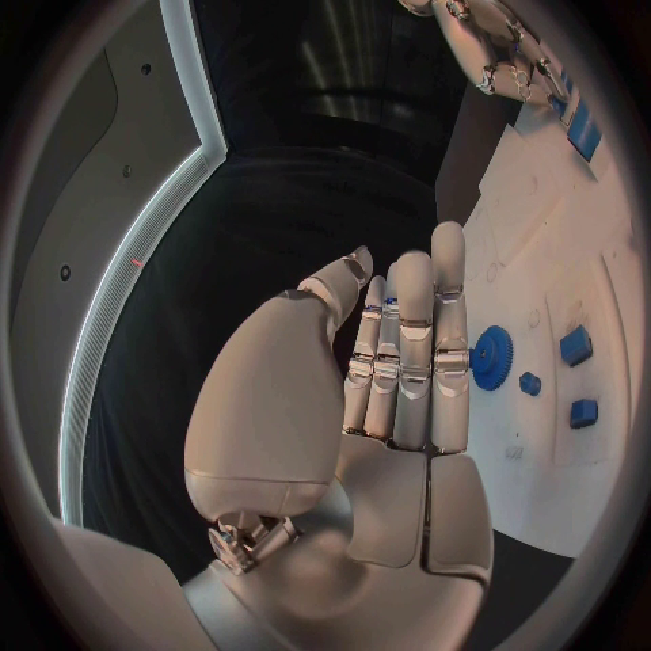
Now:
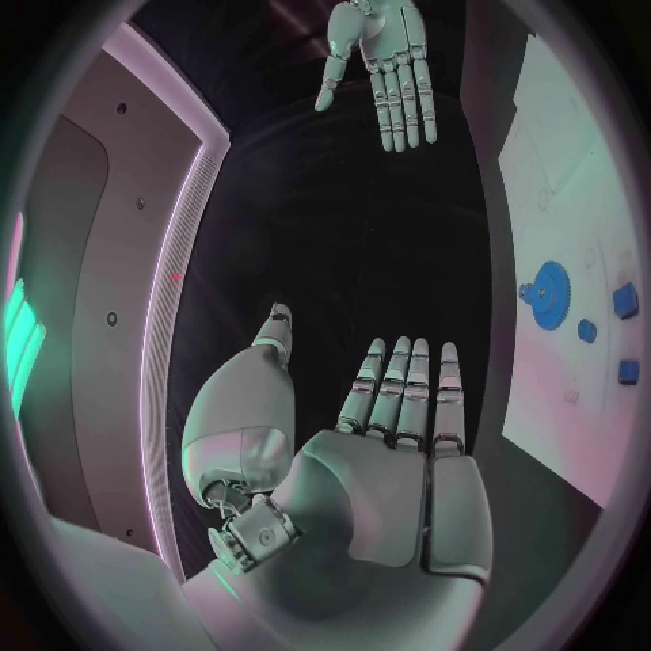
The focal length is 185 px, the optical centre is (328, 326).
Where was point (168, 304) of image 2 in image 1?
[121, 287]
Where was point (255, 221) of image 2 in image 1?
[225, 241]
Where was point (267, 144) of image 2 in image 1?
[257, 174]
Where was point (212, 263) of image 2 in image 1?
[174, 265]
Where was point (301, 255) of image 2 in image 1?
[260, 288]
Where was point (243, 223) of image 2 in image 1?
[214, 238]
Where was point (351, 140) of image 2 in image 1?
[332, 198]
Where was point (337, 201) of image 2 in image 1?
[305, 249]
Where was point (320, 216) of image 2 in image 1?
[287, 257]
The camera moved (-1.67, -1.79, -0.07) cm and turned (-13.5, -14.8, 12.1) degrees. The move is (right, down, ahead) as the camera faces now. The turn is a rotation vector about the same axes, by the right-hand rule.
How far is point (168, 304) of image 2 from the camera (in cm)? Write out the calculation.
In image 1: (121, 287)
Lens distortion: too large to triangulate
Depth by eye ≈ 85.8 cm
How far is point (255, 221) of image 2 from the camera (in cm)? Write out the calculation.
In image 1: (225, 241)
Lens distortion: too large to triangulate
Depth by eye ≈ 75.0 cm
